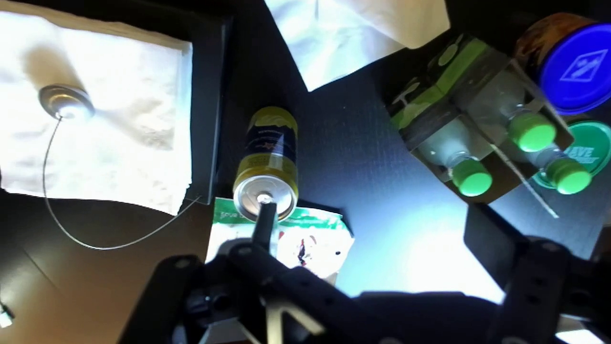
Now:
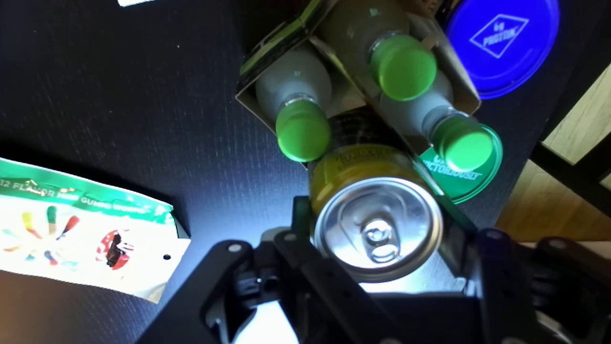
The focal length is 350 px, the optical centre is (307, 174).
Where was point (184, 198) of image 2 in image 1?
[347, 207]
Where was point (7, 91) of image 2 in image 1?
[240, 157]
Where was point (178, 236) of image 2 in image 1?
[347, 236]
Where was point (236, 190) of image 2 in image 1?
[386, 197]
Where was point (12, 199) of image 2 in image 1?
[247, 225]
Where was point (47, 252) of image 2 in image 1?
hidden
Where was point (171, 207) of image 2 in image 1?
[340, 216]
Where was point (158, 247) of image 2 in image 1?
[332, 246]
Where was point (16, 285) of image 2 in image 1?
hidden
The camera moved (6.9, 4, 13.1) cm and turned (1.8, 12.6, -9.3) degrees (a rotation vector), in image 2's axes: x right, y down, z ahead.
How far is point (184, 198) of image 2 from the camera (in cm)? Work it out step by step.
In image 1: (347, 207)
Lens distortion: small
Corrected for the turn = (347, 207) rotated by (-1.8, -12.6, 9.3) degrees = (263, 218)
Shift in x = 263 - 184 = 79 px
Pixels from centre = 263 - 307 = -44 px
Depth = (focal length * move right - pixels from centre * move ahead) / shift = (350 * 6.9 - (-44) * 13.1) / 79 = (2415 - (-576.4)) / 79 = 2991.4 / 79 = 37.9 cm
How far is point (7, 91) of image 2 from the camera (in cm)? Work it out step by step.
In image 1: (240, 157)
Lens distortion: small
Corrected for the turn = (240, 157) rotated by (-1.8, -12.6, 9.3) degrees = (159, 149)
Shift in x = 159 - 7 = 152 px
Pixels from centre = 159 - 307 = -148 px
Depth = (focal length * move right - pixels from centre * move ahead) / shift = (350 * 6.9 - (-148) * 13.1) / 152 = (2415 - (-1938.8)) / 152 = 4353.8 / 152 = 28.6 cm
